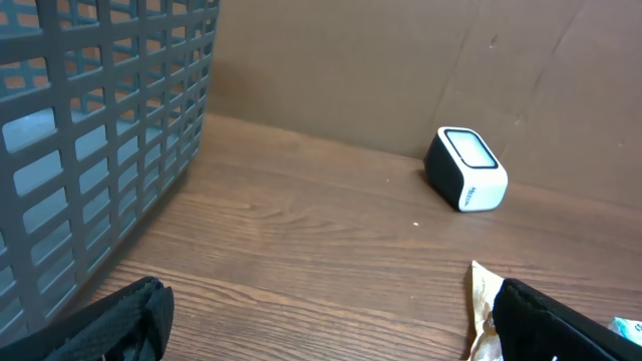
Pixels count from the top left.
> The basket at (105,60) - right of the hand or not?
Nope
> Project the fingertip-to-basket at (105,60) vector onto the approach axis: how long is it? In cm, please. Digits only.
12
